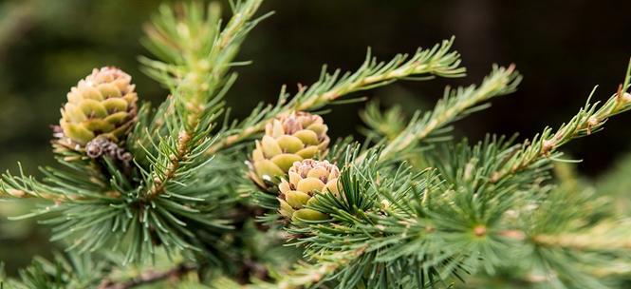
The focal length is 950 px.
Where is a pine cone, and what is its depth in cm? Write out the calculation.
Pixel: (287, 145)
Opposite edges: (250, 175), (322, 119)
Size in the image = √((322 − 250)² + (175 − 119)²) = 91 px
Physical size ≈ 2.8 cm
Depth = focal length × physical size / size in the image = 950 × 2.8 / 91 = 29.2 cm
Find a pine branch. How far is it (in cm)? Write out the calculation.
Pixel: (350, 86)
Opposite edges: (208, 152), (454, 51)
Size in the image = √((454 − 208)² + (152 − 51)²) = 266 px
Physical size ≈ 8.7 cm
Depth = focal length × physical size / size in the image = 950 × 8.7 / 266 = 31.1 cm
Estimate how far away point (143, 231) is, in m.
0.301
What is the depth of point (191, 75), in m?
0.225
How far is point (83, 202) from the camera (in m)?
0.303
